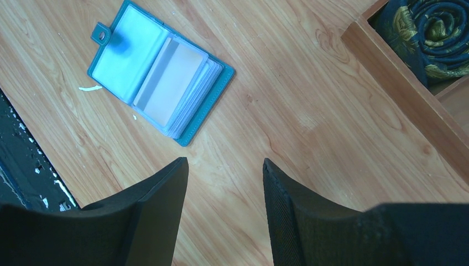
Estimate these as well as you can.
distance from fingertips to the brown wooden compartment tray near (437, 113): 6.9 inches
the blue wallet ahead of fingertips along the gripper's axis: 5.4 inches
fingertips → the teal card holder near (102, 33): 8.5 inches
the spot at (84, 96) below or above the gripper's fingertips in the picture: above
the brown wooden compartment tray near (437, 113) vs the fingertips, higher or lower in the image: higher
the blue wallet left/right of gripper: left
